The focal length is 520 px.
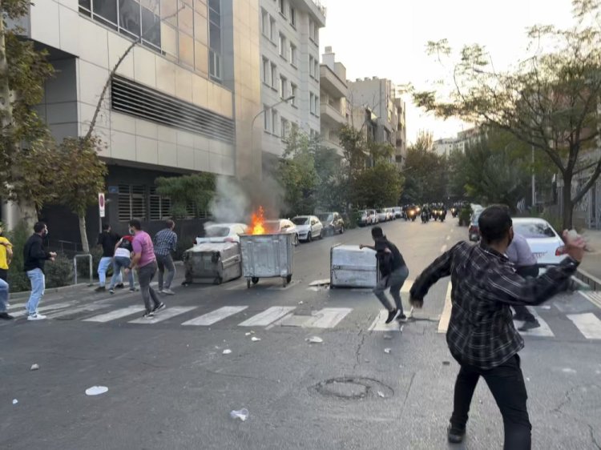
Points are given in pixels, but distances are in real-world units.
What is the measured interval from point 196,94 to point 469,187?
26.1 metres

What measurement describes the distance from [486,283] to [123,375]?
400 centimetres

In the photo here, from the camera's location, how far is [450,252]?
10.7 feet

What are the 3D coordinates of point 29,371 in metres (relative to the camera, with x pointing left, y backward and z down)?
(2.94, -5.59, 1.59)

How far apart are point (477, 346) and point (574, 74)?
1389cm

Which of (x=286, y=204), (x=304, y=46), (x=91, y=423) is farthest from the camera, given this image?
(x=304, y=46)

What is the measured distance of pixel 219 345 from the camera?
659 centimetres

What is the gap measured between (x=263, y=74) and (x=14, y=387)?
30176mm

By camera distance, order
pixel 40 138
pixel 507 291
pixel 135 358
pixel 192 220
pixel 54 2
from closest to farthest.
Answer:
pixel 507 291
pixel 135 358
pixel 40 138
pixel 54 2
pixel 192 220

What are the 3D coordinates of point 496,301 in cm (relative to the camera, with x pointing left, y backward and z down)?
(-108, -285, 42)

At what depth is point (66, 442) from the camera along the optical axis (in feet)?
12.3

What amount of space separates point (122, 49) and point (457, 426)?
18.9 m

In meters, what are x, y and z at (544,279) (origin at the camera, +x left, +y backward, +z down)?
(-1.25, -2.63, 0.28)

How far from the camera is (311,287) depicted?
37.8ft

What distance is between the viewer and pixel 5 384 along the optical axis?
16.8 feet

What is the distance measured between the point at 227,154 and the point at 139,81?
7692 mm

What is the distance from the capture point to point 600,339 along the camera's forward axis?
260 inches

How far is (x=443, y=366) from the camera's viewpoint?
5504 mm

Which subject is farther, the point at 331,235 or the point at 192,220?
the point at 331,235

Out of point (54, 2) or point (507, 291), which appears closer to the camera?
point (507, 291)

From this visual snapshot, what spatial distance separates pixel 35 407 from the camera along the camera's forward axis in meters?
4.46

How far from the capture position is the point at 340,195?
3956 cm

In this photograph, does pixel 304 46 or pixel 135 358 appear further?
pixel 304 46
